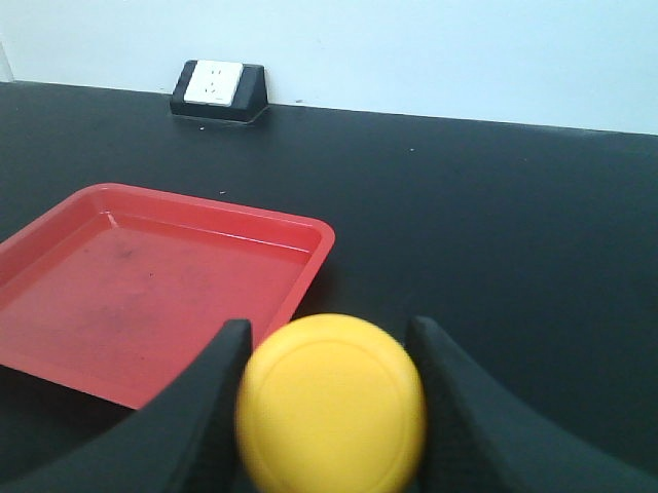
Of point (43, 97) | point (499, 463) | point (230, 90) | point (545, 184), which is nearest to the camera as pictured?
point (499, 463)

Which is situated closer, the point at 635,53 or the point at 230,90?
the point at 635,53

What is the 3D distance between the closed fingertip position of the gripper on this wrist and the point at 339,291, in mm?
388

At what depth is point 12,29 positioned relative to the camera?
1.000 m

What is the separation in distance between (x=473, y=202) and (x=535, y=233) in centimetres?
8.7

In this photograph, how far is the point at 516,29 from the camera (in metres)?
0.743

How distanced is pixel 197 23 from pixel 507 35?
0.508 meters

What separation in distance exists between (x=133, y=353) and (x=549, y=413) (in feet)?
1.131

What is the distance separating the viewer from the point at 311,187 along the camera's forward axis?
0.676 metres

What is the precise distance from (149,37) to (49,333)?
640mm

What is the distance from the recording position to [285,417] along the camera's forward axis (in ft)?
0.252

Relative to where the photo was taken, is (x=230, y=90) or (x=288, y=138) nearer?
(x=288, y=138)

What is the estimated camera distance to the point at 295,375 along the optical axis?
0.089 meters

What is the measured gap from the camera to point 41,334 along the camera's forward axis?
1.534ft

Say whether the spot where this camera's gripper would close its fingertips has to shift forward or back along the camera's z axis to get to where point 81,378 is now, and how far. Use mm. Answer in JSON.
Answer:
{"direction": "forward", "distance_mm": 269}

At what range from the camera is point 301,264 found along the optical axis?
54.1cm

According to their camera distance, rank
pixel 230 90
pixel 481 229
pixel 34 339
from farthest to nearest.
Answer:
pixel 230 90, pixel 481 229, pixel 34 339

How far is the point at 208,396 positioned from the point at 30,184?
2.431 ft

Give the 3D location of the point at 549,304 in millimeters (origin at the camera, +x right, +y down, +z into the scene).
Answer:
(210, 71, 485)

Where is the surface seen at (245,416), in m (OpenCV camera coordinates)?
(-0.015, 0.033, 0.091)

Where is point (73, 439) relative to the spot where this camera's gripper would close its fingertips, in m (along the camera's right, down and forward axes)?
(-0.191, 0.127, 0.263)

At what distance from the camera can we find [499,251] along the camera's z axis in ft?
1.814

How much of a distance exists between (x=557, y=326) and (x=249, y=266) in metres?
0.305

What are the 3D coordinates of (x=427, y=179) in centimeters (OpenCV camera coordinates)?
(13.4, -6.9, 68.4)

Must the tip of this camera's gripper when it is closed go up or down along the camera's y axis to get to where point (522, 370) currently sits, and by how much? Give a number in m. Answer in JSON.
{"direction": "down", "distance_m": 0.086}

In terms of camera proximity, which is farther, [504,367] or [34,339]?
[34,339]

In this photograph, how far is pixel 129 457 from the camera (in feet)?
0.226
